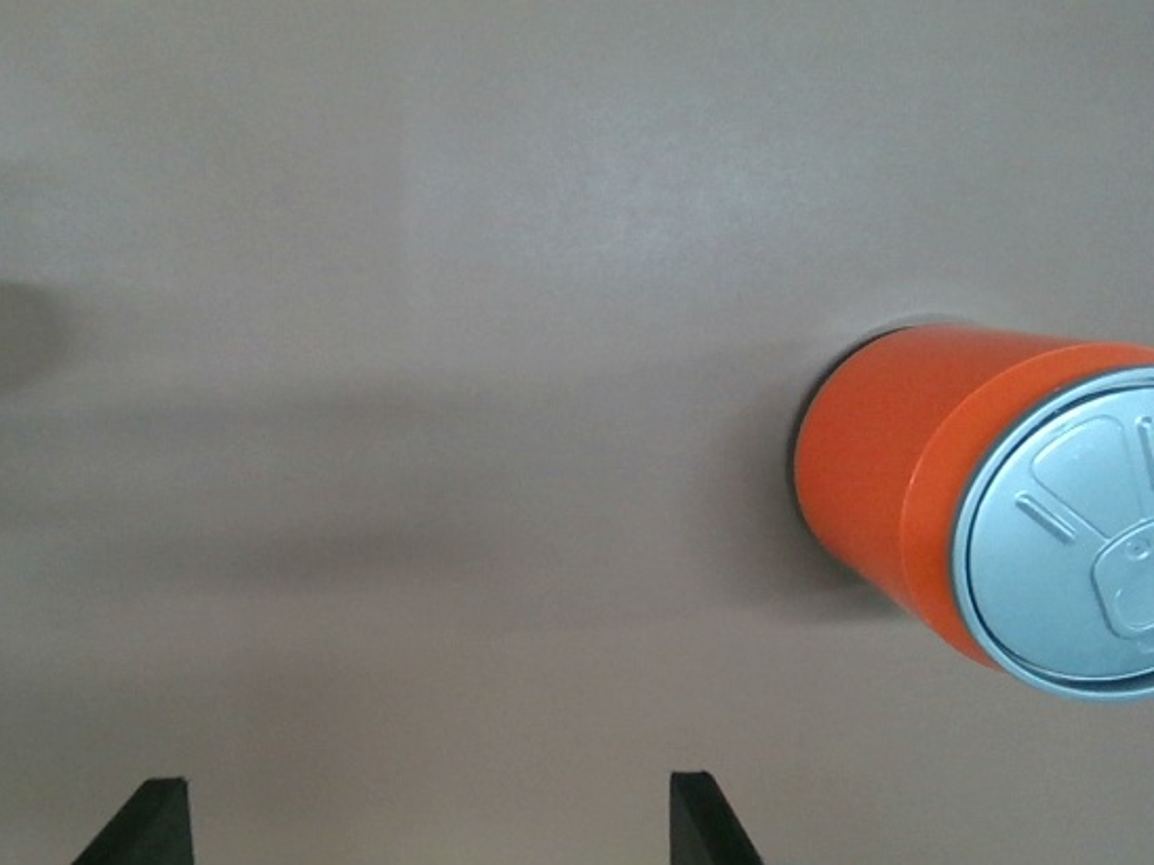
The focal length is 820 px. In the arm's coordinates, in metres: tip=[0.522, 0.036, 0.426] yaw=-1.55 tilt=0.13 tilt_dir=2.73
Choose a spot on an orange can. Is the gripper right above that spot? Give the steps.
Orange can: pixel (902, 487)
Going straight down, the gripper lands at: (497, 432)
Error right in the picture ≈ 0.215 m
Error up in the picture ≈ -0.003 m
Picture right, in the arm's axes = (cos(yaw), sin(yaw)) = (cos(-1.55), sin(-1.55)) = (0.021, -1.000)
Picture up, in the arm's axes = (-sin(yaw), cos(yaw)) = (1.000, 0.021)
Move = error right × picture right + error up × picture up = 0.215 × (0.021, -1.000) + (-0.003) × (1.000, 0.021) = (0.002, -0.215) m
New position = tip + move = (0.522, 0.036) + (0.002, -0.215) = (0.524, -0.179) m
Distance to move = √(0.002² + (-0.215)²) = 0.215 m
Lined up (within 0.02 m)? 0.215 ≥ 0.02, so no
